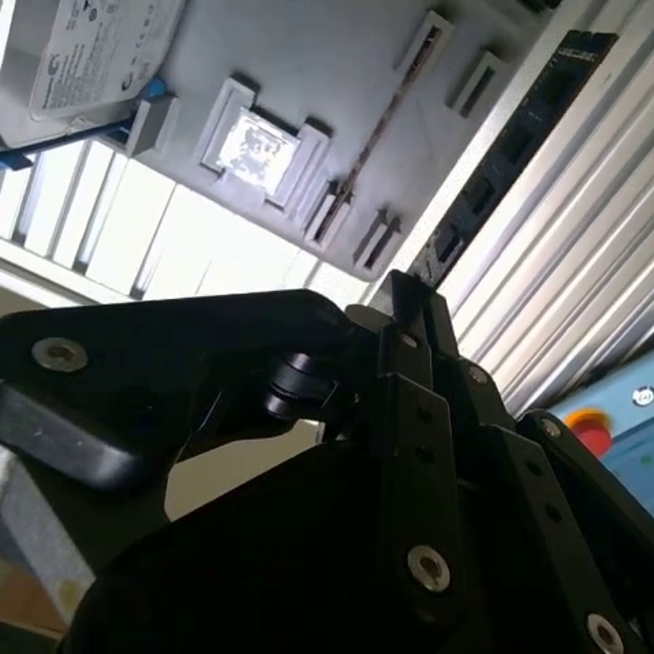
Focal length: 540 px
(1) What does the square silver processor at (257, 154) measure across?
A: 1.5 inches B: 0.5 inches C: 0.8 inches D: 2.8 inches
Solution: A: 1.5 inches
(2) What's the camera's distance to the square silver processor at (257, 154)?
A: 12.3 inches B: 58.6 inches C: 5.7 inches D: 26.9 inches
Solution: A: 12.3 inches
